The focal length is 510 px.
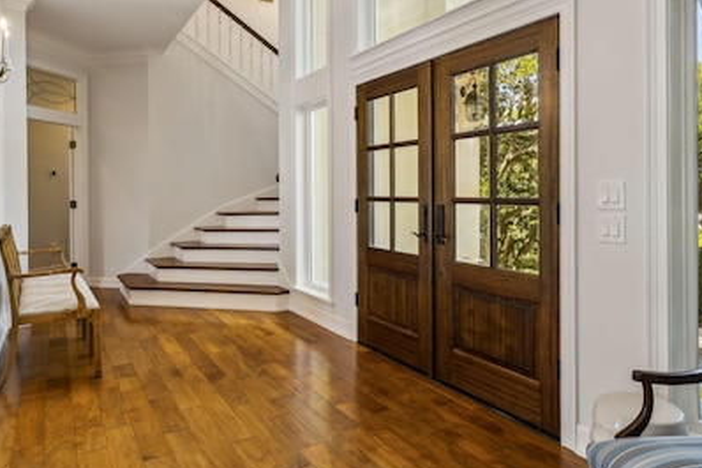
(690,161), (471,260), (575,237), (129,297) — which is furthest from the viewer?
(129,297)

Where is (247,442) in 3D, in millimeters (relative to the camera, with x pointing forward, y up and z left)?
(2430, -950, 471)

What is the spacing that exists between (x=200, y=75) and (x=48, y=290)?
3749 mm

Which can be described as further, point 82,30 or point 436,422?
point 82,30

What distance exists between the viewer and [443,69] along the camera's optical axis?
2.98 m

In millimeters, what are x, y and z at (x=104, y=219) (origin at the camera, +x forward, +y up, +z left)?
(6428, 190, 3043)

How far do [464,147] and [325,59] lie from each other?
2.15 m

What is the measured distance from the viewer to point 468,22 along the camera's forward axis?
275cm

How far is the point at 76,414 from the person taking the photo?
2.77 meters

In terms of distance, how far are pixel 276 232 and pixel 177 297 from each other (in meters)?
1.37

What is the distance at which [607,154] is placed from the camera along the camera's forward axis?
2.11m

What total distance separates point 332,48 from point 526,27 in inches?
78.6

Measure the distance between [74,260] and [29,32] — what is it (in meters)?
2.63

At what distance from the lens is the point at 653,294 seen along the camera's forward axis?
198 cm

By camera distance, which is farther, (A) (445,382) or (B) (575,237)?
(A) (445,382)

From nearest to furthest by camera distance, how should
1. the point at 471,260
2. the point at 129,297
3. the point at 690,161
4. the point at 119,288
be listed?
1. the point at 690,161
2. the point at 471,260
3. the point at 129,297
4. the point at 119,288

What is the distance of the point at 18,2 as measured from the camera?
426 centimetres

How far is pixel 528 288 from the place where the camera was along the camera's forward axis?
2535mm

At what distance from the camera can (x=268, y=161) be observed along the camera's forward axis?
6.99m

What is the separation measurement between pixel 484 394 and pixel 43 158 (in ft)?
24.4

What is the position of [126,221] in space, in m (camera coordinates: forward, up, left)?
(6.40, 0.17, 2.77)

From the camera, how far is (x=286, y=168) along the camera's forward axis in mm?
4949

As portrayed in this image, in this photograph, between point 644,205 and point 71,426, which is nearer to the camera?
point 644,205
